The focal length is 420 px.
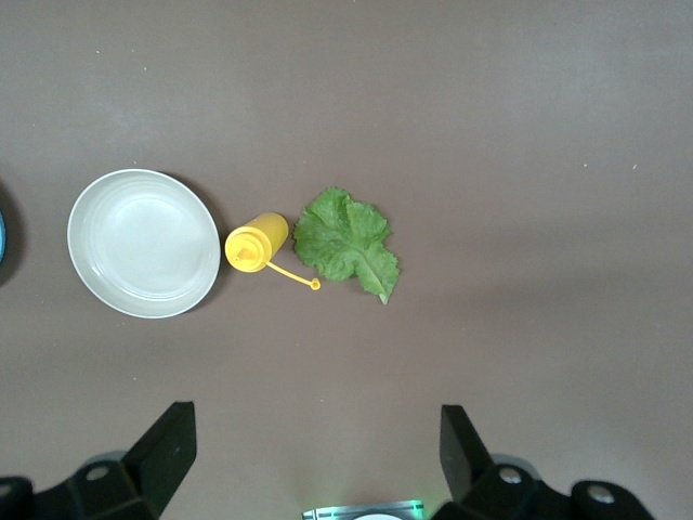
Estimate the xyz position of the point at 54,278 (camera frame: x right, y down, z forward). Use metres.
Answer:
(-0.408, 0.024, 0.574)

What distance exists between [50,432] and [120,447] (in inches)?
4.23

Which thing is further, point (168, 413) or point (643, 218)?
point (643, 218)

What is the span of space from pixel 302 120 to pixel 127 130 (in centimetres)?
22.3

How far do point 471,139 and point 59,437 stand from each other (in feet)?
2.434

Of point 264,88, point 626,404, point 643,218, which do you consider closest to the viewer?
point 264,88

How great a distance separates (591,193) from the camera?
545 mm

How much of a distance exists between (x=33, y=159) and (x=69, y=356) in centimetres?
27.9

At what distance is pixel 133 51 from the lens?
503mm

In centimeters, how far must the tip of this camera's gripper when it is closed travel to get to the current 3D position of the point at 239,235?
27.8

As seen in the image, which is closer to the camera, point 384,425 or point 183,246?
point 183,246

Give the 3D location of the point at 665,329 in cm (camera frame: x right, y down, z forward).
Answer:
(45.3, 9.7, 59.4)

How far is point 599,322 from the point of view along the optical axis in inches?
23.26

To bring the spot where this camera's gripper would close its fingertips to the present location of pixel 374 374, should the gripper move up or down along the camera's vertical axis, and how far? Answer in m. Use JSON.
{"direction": "down", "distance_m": 0.104}

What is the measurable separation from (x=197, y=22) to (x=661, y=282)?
27.32 inches

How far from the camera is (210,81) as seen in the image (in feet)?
1.678

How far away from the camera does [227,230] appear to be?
21.95 inches

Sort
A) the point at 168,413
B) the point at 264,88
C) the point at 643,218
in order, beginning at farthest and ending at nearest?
the point at 643,218 > the point at 264,88 > the point at 168,413

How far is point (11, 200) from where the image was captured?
548mm

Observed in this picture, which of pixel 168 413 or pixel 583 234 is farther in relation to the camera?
pixel 583 234

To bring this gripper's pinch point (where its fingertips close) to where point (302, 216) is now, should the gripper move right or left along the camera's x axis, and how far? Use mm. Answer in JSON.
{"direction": "left", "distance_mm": 50}

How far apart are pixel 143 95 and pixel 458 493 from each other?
0.560m

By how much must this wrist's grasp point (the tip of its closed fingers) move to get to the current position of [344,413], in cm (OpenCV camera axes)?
(0.4, 16.7, 46.3)

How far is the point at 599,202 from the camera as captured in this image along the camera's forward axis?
1.799 ft

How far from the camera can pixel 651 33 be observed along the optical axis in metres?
0.498

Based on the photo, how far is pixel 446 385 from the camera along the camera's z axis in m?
0.615

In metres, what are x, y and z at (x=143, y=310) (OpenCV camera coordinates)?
(-0.278, 0.066, 0.564)
